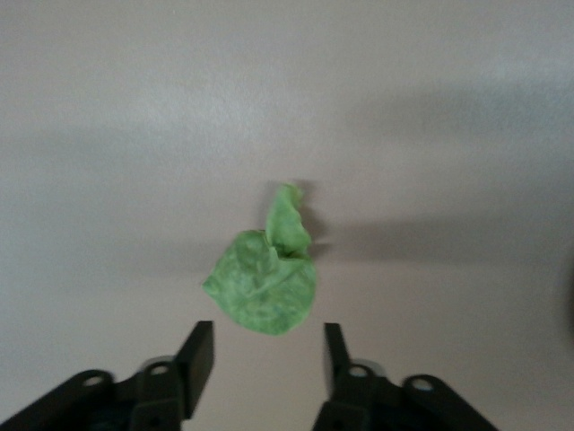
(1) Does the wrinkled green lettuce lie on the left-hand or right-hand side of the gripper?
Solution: Left.
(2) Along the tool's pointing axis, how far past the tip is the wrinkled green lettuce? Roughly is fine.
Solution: 13 centimetres.
